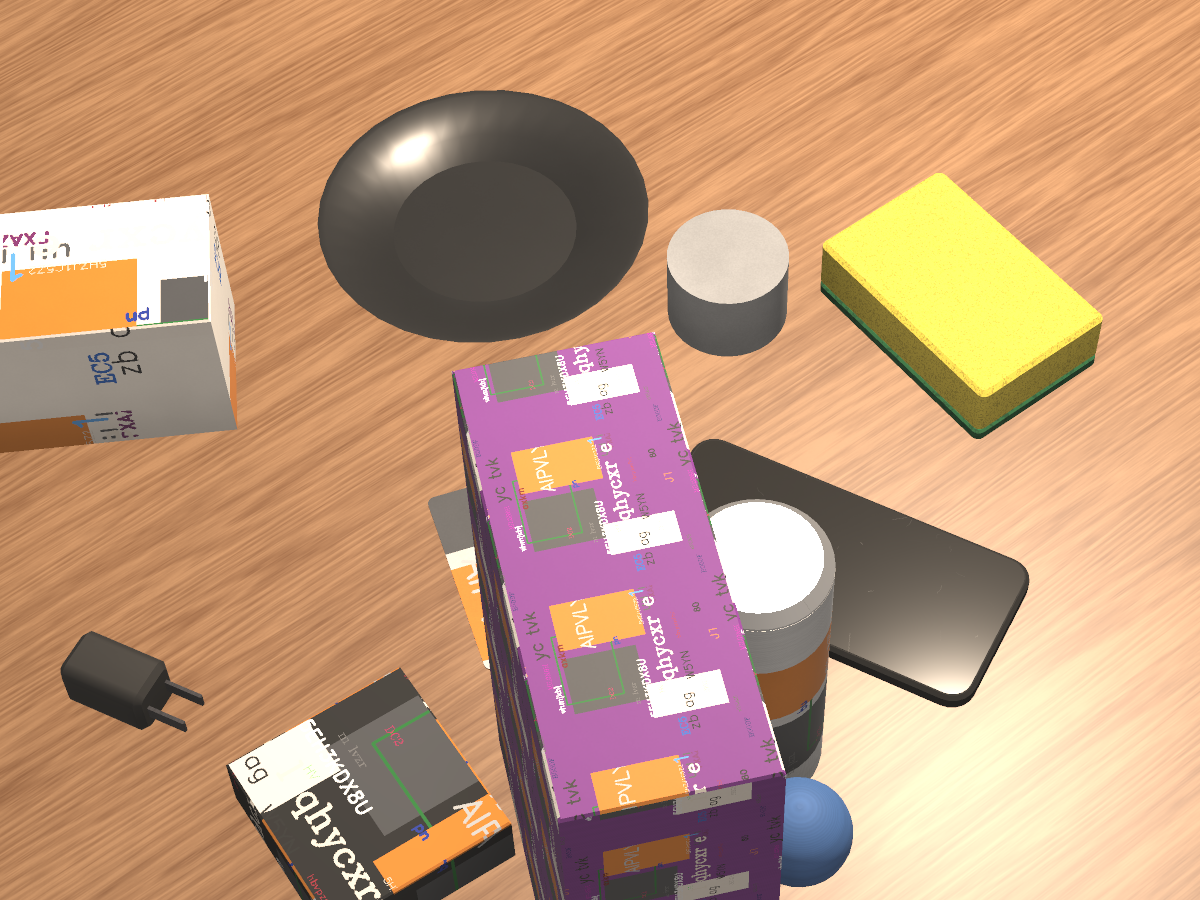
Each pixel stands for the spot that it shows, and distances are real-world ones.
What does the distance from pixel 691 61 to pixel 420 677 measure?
0.344 m

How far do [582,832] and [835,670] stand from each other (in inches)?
12.07

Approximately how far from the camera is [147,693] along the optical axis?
39.19 inches

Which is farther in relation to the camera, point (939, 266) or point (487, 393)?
point (939, 266)

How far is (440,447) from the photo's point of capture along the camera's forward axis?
108.4cm

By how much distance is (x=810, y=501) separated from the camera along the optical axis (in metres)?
1.053

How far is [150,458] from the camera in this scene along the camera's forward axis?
1086mm

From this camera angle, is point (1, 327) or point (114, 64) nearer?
point (1, 327)

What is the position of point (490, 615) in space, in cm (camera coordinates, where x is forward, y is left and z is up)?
(87.2, 3.6, -5.5)

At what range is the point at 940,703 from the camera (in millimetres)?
1003

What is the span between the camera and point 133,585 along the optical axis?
105.0 cm

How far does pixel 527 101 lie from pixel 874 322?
196mm

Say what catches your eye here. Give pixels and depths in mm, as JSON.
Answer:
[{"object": "ball", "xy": [813, 833], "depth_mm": 935}, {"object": "sponge", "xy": [959, 304], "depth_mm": 1078}]

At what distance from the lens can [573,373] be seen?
2.649ft

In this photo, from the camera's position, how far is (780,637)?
2.894 ft

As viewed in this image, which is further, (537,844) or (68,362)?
(68,362)

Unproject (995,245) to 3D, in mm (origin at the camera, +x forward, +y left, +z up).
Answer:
(1096, -165, 86)

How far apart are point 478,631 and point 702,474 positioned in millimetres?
113
